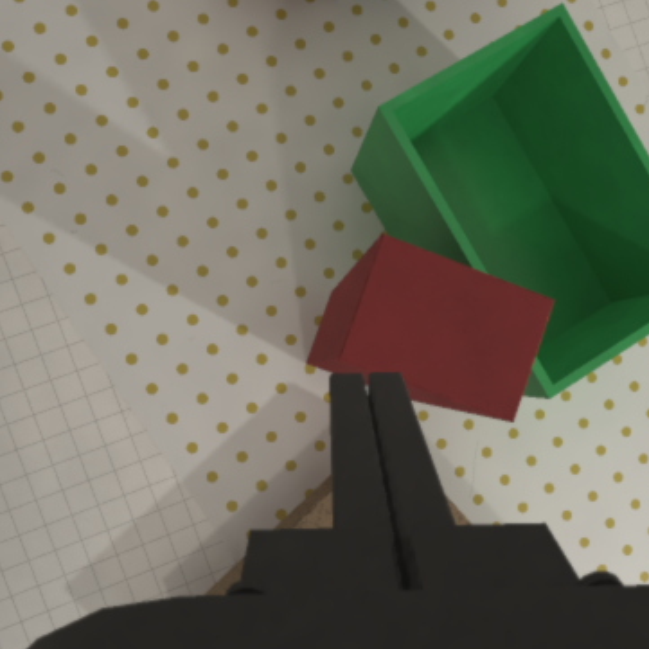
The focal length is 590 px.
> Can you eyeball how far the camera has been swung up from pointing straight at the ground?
7 deg
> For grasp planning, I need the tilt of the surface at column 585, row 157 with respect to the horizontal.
90 deg
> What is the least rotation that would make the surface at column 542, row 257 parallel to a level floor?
0 deg
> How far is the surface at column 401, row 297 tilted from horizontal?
0 deg
